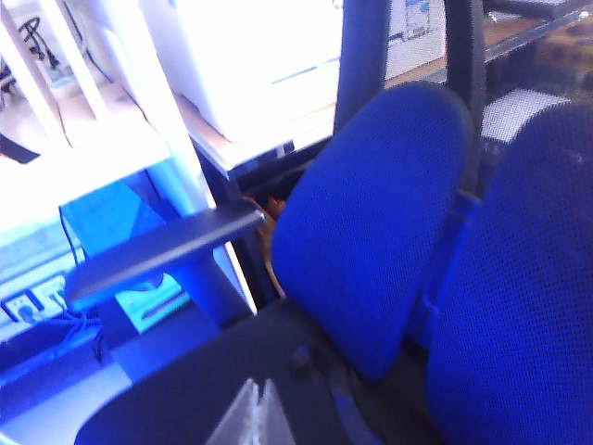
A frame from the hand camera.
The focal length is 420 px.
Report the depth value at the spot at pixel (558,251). The camera sees the spot at pixel (558,251) at a depth of 26.5 centimetres.
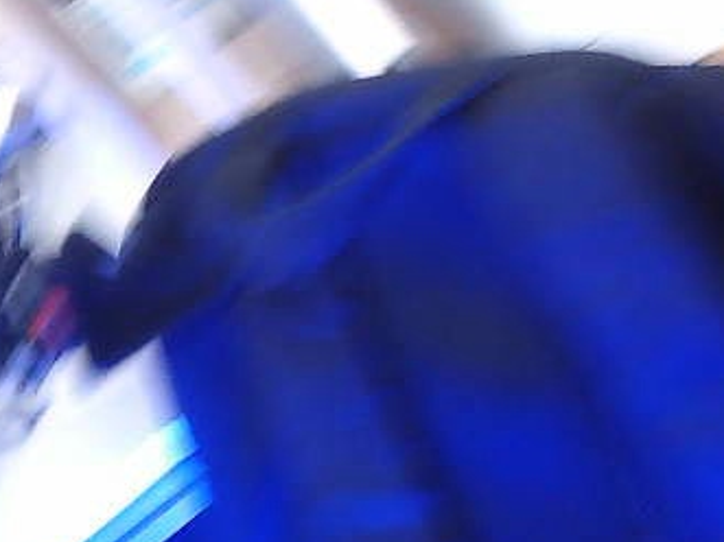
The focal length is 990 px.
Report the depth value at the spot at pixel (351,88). The camera sees the spot at pixel (351,88) at a depth of 37.7 centimetres.
